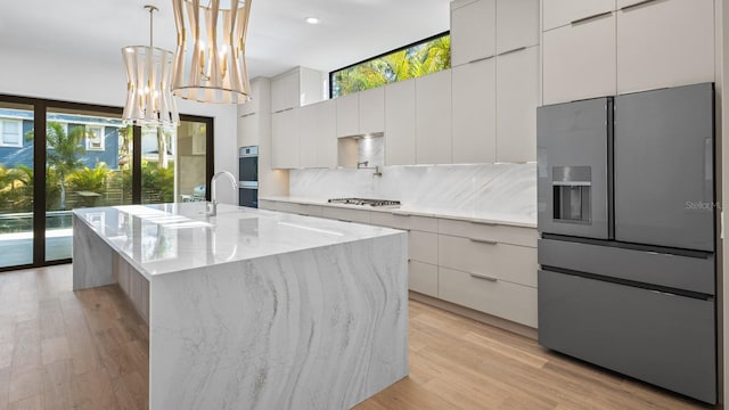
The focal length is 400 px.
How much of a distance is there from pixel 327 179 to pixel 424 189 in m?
1.74

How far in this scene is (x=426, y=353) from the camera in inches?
102

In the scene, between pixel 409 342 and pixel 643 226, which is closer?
pixel 643 226

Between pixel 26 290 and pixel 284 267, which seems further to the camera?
pixel 26 290

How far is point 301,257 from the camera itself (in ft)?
5.73

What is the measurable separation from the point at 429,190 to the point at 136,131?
4.11 metres

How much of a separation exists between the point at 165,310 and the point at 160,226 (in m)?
1.24

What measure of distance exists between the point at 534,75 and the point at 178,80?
244 centimetres

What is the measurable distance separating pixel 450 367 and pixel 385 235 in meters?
0.94

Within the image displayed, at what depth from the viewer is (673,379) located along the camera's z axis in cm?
204

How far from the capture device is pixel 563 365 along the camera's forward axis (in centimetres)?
243

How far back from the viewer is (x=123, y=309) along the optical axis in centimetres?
344

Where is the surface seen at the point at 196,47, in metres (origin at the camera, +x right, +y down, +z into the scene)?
(-0.97, -0.92, 2.33)

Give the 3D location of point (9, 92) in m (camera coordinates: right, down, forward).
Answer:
(-4.08, -1.29, 4.61)

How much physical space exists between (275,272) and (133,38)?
386 cm

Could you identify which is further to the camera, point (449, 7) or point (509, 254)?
point (449, 7)

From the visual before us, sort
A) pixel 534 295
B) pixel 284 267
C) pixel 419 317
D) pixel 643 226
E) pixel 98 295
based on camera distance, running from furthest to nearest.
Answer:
pixel 98 295
pixel 419 317
pixel 534 295
pixel 643 226
pixel 284 267

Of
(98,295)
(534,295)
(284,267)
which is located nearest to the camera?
(284,267)

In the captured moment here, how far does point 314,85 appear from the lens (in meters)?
5.50

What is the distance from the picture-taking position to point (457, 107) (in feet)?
11.5

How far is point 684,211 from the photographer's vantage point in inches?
77.7

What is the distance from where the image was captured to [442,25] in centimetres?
392

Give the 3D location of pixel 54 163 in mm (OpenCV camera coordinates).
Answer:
(-3905, -523, 5043)
